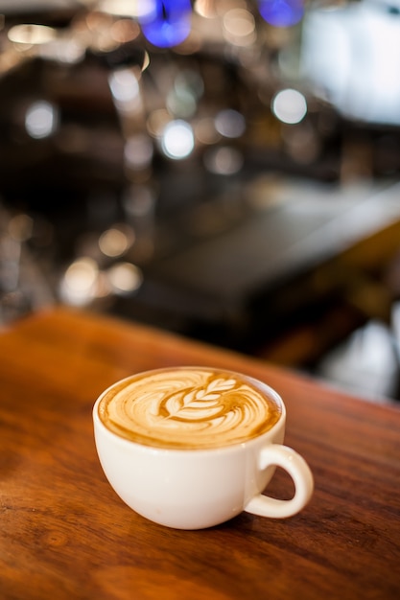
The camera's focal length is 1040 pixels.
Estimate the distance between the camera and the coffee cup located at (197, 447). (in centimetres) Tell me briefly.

Close to 52.9 cm.

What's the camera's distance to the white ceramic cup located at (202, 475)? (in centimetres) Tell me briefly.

It's about 52.9 cm away.

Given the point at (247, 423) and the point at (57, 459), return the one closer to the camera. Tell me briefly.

The point at (247, 423), by the look of it.

